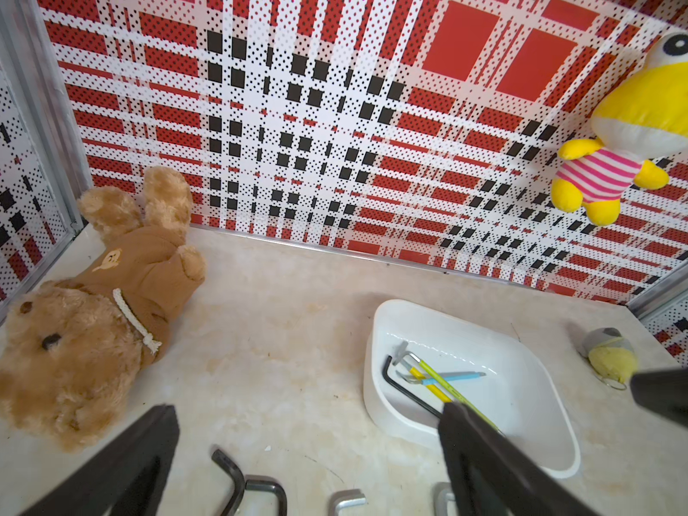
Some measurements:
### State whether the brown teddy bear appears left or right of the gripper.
Left for the brown teddy bear.

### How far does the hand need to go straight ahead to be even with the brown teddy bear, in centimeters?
Roughly 15cm ahead of the tips.

